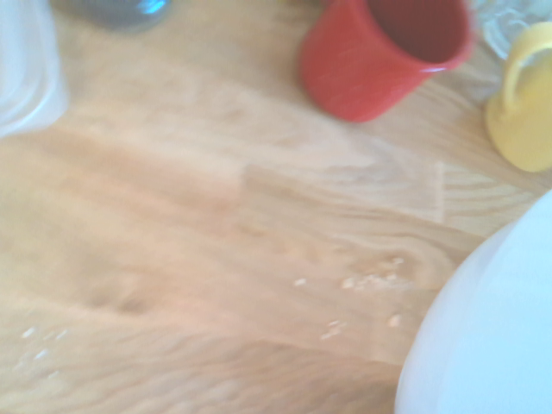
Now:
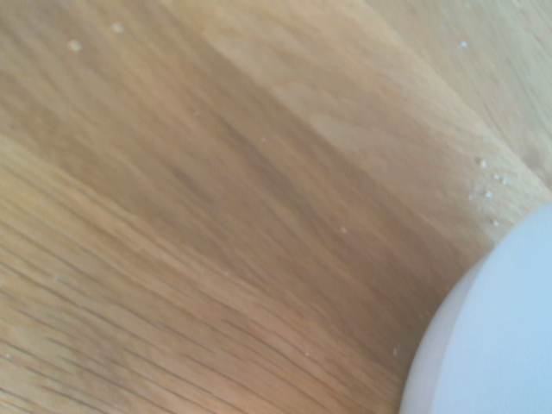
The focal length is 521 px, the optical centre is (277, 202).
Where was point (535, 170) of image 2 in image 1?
[100, 309]
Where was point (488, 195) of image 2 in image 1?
[38, 356]
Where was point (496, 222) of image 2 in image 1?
[52, 375]
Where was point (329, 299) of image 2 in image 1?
out of view
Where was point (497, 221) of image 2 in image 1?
[53, 373]
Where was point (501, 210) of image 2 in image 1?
[59, 362]
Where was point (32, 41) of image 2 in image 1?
out of view
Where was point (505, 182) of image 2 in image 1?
[60, 336]
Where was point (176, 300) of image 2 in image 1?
out of view
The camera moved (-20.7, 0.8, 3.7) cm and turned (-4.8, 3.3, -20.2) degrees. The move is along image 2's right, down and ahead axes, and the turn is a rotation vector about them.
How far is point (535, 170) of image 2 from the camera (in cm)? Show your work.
Match in image 1: (100, 309)
Lens distortion: small
With the camera's turn undone = (100, 309) rotated by (4.8, -3.3, 20.2) degrees = (49, 193)
Shift in x = 49 - 535 = -486 px
Pixels from centre = 49 - 277 = -228 px
Depth = (focal length * move right - pixels from centre * move ahead) / shift = (521 * (-20.7) - (-228) * 3.7) / (-486) = (-10784.7 - (-843.6)) / (-486) = -9941.1 / (-486) = 20.5 cm
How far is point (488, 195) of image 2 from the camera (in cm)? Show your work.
Match in image 1: (38, 356)
Lens distortion: small
With the camera's turn undone = (38, 356) rotated by (4.8, -3.3, 20.2) degrees = (-27, 217)
Shift in x = -27 - 488 = -515 px
Pixels from centre = -27 - 277 = -304 px
Depth = (focal length * move right - pixels from centre * move ahead) / shift = (521 * (-20.7) - (-304) * 3.7) / (-515) = (-10784.7 - (-1124.8)) / (-515) = -9659.9 / (-515) = 18.8 cm
